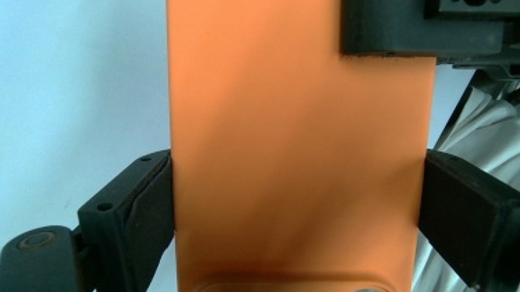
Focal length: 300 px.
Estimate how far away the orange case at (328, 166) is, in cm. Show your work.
Actual span ≈ 6.7 cm
Endpoints: (174, 166), (421, 166)
Span in the image = 421 − 174 = 247 px
Depth = focal length × actual span ÷ span in the image = 300 × 6.7 ÷ 247 = 8.1 cm
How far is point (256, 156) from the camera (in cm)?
8.1
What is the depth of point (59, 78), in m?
0.139
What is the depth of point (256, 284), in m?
0.086
